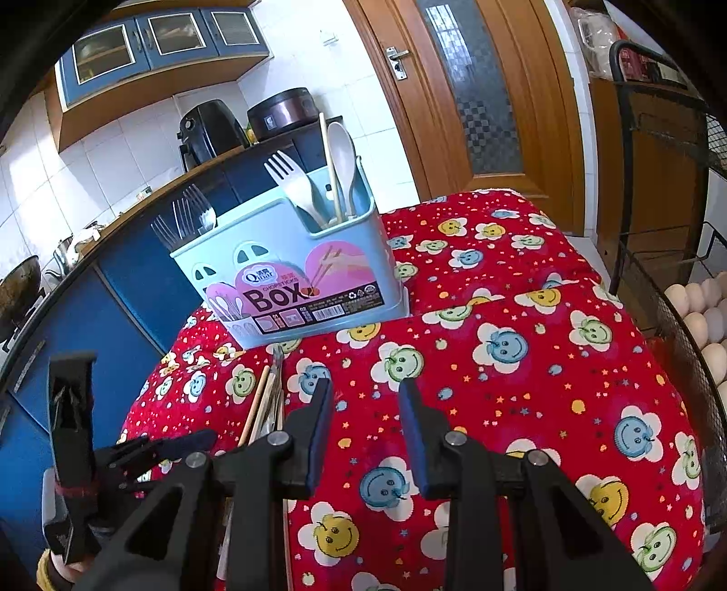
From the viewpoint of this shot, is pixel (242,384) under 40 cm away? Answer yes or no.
yes
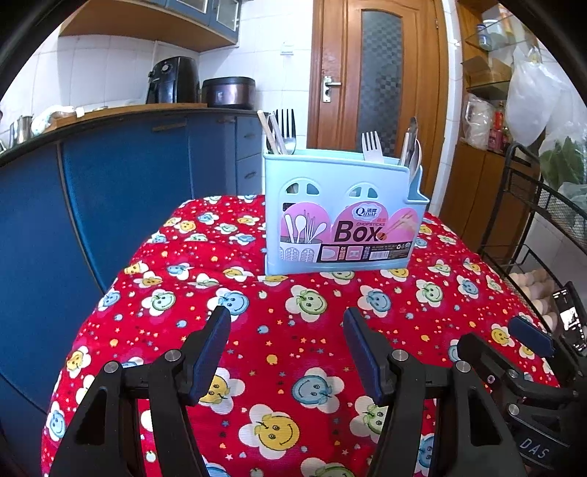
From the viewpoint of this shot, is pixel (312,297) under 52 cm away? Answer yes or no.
yes
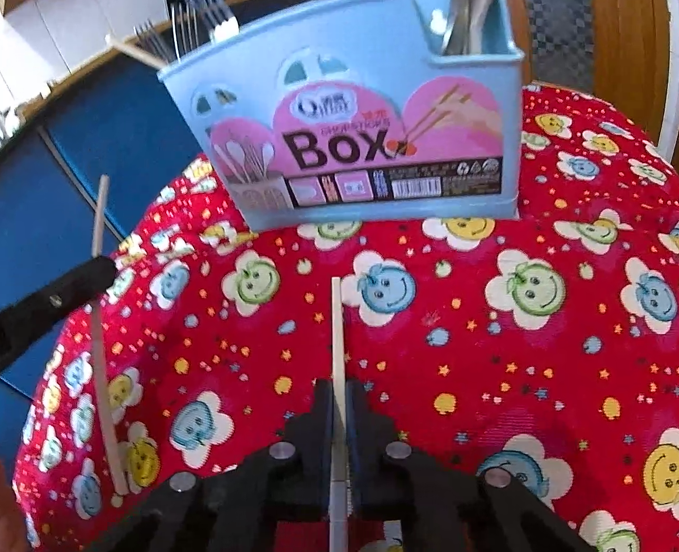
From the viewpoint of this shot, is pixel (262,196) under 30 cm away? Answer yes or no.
yes
